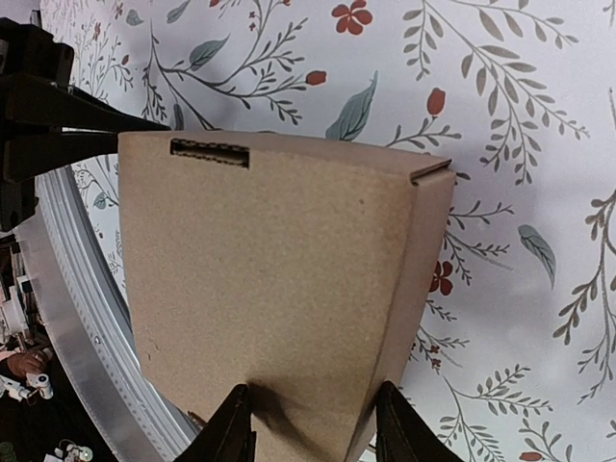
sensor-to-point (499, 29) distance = 84 mm
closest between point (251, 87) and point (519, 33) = Point (519, 33)
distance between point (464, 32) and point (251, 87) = 94 mm
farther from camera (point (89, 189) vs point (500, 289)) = Point (89, 189)
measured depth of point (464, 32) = 90 mm
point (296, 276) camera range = 71 mm
